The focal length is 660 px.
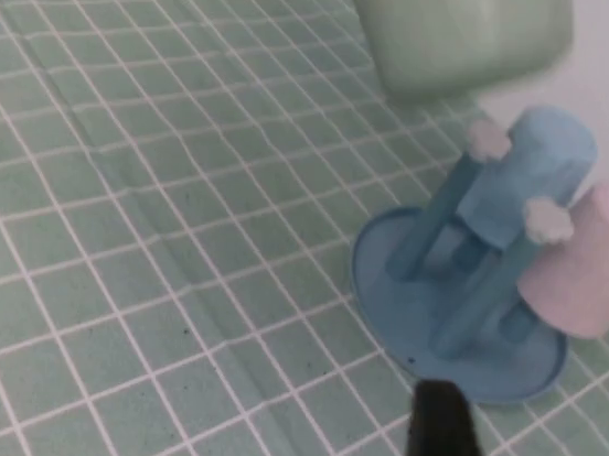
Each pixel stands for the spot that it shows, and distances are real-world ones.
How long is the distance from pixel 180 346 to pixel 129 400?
0.170ft

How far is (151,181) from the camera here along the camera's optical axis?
539 mm

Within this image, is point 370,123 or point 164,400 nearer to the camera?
point 164,400

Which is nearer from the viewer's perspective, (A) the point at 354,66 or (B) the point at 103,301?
(B) the point at 103,301

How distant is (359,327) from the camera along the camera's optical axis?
0.504 meters

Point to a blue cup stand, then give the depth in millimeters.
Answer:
(462, 312), 474 millimeters

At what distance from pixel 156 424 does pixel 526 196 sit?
298 millimetres

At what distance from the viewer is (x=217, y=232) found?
525 mm

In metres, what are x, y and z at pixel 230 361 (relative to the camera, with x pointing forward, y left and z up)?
(0.449, 0.050, -0.091)

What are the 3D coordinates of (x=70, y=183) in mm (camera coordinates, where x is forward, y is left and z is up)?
(509, 179, 34)

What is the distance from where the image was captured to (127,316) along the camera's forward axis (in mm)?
446

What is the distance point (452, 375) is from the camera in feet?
1.613

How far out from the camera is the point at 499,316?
534mm

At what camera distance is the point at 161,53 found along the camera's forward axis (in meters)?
0.658

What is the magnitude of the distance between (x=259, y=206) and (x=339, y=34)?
0.321 metres

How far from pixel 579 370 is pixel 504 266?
163 mm

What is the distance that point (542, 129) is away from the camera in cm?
47.6
